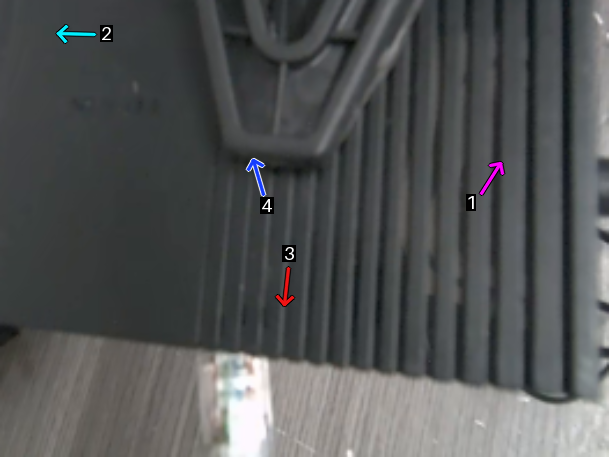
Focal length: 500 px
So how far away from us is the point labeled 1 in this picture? approximately 7.2cm
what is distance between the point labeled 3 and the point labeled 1 approximately 3.5cm
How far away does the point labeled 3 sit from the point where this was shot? approximately 7.3cm
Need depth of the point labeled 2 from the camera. approximately 8.3cm
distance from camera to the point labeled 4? approximately 7.2cm
